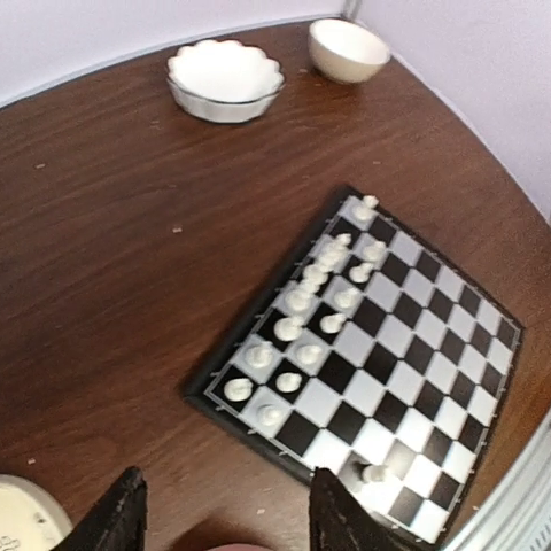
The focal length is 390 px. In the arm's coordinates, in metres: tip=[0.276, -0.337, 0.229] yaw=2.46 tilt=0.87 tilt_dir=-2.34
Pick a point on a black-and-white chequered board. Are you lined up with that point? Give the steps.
Black-and-white chequered board: at (402, 393)
Going straight down, the gripper lands at: (199, 466)
Gap right in the image ≈ 0.180 m
Gap up in the image ≈ 0.057 m
Image right, in the arm's axes = (cos(yaw), sin(yaw)) = (cos(2.46), sin(2.46)) = (-0.777, 0.630)
Image up, in the arm's axes = (-sin(yaw), cos(yaw)) = (-0.630, -0.777)
Move = gap right · image right + gap up · image up = 0.180 · (-0.777, 0.630) + 0.057 · (-0.630, -0.777) = (-0.176, 0.069) m
Goal = tip + move = (0.276, -0.337) + (-0.176, 0.069) = (0.100, -0.268) m
Distance to move = √((-0.176)² + 0.069²) = 0.189 m
Lined up (within 0.02 m)? 0.189 ≥ 0.02, so no
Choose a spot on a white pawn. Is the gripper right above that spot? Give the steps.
White pawn: at (331, 324)
Going straight down, the gripper lands at: (199, 466)
Gap right in the image ≈ 0.111 m
Gap up in the image ≈ 0.120 m
Image right, in the arm's axes = (cos(yaw), sin(yaw)) = (cos(2.46), sin(2.46)) = (-0.777, 0.630)
Image up, in the arm's axes = (-sin(yaw), cos(yaw)) = (-0.630, -0.777)
Move = gap right · image right + gap up · image up = 0.111 · (-0.777, 0.630) + 0.120 · (-0.630, -0.777) = (-0.162, -0.023) m
Goal = tip + move = (0.276, -0.337) + (-0.162, -0.023) = (0.114, -0.360) m
Distance to move = √((-0.162)² + (-0.023)²) = 0.164 m
Lined up (within 0.02 m)? 0.164 ≥ 0.02, so no
